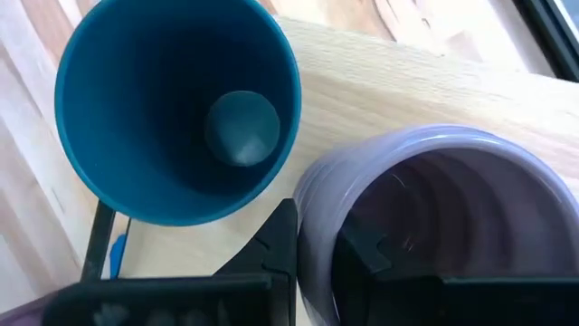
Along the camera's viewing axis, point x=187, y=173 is 136 mm out.
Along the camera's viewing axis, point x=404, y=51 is 191 mm out.
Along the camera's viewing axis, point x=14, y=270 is 359 mm out.
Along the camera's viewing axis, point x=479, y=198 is 118 mm out.
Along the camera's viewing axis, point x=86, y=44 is 96 mm out.
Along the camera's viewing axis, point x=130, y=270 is 199 mm out.
